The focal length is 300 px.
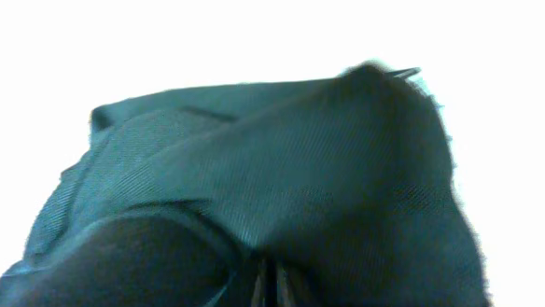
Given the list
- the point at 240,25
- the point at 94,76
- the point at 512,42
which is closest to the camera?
the point at 512,42

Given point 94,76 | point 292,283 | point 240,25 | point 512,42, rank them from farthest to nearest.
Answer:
point 94,76 → point 240,25 → point 512,42 → point 292,283

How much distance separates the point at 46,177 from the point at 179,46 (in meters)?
0.11

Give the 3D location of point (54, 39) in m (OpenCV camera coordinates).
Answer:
(-0.110, -0.057, 0.151)

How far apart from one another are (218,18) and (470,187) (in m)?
0.12

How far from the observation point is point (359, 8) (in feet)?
0.36

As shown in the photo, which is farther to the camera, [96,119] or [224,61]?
[96,119]

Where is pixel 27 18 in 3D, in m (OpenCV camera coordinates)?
(-0.126, -0.069, 0.154)

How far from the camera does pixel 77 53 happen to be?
0.15 metres

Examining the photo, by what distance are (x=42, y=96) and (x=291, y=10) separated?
0.14 meters

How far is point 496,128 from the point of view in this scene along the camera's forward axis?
0.10 m

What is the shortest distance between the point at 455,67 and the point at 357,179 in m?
0.05

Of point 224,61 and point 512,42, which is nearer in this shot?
point 512,42

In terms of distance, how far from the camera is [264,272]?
0.08m

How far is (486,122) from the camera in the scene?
0.341ft

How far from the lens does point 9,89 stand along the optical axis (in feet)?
0.54

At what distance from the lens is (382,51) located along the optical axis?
0.11m

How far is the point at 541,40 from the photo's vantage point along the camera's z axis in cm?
9.6

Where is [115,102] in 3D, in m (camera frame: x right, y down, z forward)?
(-0.076, -0.025, 0.146)

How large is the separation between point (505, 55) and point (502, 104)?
16mm

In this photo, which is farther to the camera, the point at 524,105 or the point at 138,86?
the point at 138,86

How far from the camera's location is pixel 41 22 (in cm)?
15.2
